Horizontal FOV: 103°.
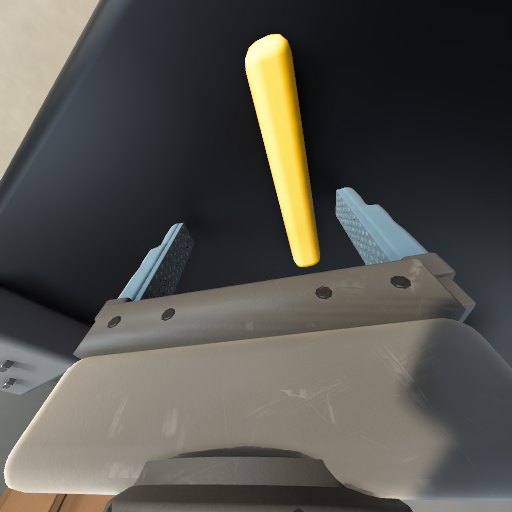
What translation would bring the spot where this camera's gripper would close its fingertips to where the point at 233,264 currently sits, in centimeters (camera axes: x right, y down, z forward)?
(-2.3, 3.6, 4.4)

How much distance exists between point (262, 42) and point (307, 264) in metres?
0.131

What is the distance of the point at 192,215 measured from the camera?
0.161 meters

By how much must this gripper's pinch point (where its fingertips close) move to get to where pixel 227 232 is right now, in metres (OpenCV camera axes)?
(-0.026, 0.008, 0.021)

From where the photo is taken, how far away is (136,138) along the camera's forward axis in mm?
127

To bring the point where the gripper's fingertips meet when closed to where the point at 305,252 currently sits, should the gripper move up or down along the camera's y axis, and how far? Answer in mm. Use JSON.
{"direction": "down", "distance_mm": 25}

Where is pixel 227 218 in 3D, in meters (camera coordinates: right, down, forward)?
(-0.023, -0.030, 0.162)

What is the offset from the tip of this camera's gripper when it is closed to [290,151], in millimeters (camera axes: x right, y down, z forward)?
(17, -30, -40)

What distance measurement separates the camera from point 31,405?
8.527 feet

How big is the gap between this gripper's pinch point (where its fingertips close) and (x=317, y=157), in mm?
56

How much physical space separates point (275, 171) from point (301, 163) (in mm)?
15

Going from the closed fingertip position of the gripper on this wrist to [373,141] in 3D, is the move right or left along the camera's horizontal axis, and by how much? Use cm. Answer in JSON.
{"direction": "right", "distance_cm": 7.2}

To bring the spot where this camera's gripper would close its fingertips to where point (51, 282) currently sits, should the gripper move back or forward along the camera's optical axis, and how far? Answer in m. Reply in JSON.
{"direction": "forward", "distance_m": 0.062}

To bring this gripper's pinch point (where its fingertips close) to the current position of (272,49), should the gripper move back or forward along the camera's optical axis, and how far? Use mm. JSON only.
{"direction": "back", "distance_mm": 64}

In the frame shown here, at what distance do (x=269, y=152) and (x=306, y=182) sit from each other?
0.094ft

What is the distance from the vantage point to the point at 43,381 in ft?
0.846

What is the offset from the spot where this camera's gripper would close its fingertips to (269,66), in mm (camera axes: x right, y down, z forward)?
(4, -56, -61)

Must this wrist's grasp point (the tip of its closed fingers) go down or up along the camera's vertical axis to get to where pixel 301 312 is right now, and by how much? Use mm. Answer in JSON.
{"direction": "down", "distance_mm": 43}

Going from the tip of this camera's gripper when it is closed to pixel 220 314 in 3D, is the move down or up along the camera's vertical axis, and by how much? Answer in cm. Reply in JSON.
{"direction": "down", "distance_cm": 4.6}

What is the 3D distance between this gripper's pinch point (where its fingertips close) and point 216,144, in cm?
5.6
